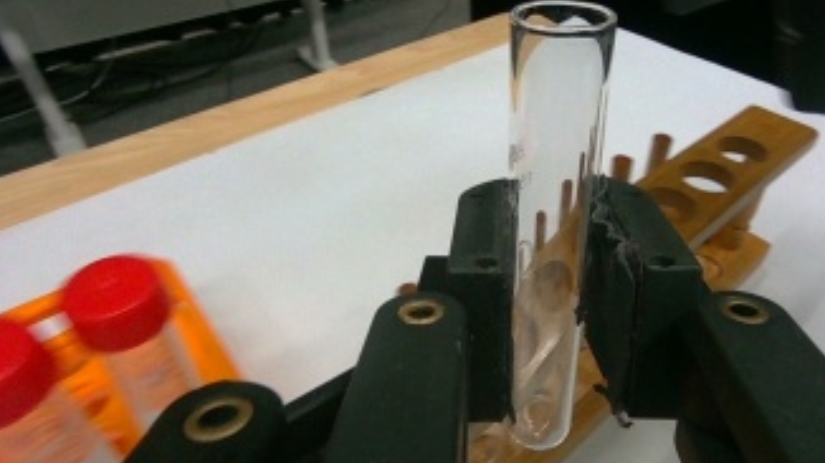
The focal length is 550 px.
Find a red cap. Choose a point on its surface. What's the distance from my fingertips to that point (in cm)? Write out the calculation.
Where the fingertips would meet: at (548, 240), depth: about 11.2 cm
Red cap: at (8, 365), depth: about 10.1 cm
Ahead = object depth - fingertip depth = 10.1 - 11.2 = -1.1 cm
Right of the fingertips: about -10.1 cm
Down from the fingertips: about 2.3 cm
Straight-line distance = sqrt(ahead^2 + right^2 + down^2) = sqrt((-1.1)^2 + (-10.1)^2 + 2.3^2) = 10.4 cm
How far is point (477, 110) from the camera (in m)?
0.433
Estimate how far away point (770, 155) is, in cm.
23.9
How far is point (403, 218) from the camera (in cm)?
32.9
